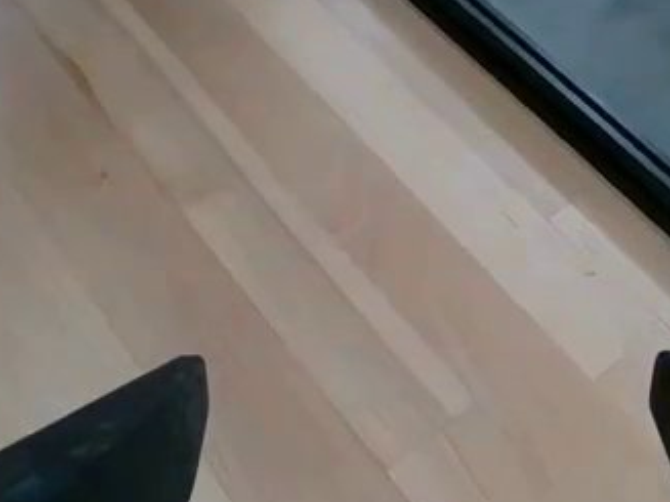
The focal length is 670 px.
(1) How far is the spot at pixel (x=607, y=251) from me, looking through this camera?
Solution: That's 0.306 m.
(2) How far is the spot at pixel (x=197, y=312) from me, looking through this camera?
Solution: That's 0.244 m.
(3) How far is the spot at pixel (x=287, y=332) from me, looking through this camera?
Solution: That's 0.247 m.
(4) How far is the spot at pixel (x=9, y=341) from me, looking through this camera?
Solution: That's 0.224 m.
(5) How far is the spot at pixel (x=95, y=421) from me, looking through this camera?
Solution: That's 0.081 m.
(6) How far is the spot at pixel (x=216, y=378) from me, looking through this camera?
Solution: That's 0.231 m.
